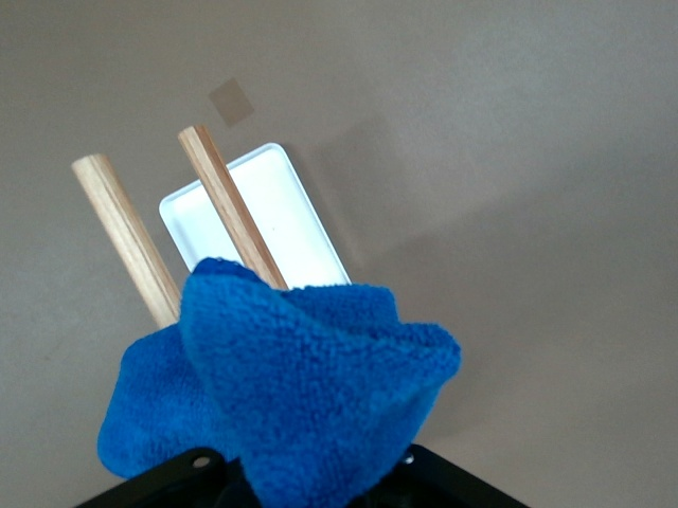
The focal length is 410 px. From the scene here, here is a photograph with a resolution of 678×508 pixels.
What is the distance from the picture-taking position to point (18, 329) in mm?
332

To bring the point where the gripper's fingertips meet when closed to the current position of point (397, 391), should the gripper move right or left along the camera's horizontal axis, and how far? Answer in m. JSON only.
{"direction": "right", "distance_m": 0.021}

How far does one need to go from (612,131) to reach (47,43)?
43.1cm

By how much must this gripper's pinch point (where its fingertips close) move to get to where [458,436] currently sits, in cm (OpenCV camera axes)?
(10.3, 8.0, 16.2)

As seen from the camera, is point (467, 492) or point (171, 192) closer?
point (467, 492)

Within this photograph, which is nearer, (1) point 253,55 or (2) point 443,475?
(2) point 443,475

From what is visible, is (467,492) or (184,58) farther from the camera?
(184,58)

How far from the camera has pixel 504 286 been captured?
1.030 ft

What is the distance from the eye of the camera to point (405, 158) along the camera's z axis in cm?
30.8

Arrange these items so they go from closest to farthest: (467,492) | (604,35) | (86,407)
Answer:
(467,492) → (604,35) → (86,407)

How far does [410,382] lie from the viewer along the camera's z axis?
3.23 inches

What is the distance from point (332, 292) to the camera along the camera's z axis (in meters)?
0.099

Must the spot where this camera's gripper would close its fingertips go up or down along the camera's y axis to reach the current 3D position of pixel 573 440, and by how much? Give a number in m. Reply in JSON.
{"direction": "down", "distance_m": 0.082}

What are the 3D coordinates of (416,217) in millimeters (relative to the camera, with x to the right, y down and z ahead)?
(57, -31, 312)

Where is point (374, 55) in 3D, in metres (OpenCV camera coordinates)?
(0.024, -0.151, 0.302)

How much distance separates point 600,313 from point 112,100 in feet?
1.342

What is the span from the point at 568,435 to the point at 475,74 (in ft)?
0.948

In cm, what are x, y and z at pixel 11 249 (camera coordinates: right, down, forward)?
(-26.5, -0.8, 32.6)

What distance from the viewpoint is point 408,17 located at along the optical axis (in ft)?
0.982

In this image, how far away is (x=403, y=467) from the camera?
0.341ft

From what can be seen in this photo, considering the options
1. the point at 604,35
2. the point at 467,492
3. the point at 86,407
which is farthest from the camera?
the point at 86,407

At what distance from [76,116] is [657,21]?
0.436m

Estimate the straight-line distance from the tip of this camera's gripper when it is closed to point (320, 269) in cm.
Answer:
15.7

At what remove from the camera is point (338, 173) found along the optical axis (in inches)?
12.24

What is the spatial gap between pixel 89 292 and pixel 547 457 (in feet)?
1.277

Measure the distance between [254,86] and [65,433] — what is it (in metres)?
0.322

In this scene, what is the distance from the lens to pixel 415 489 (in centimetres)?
9.9
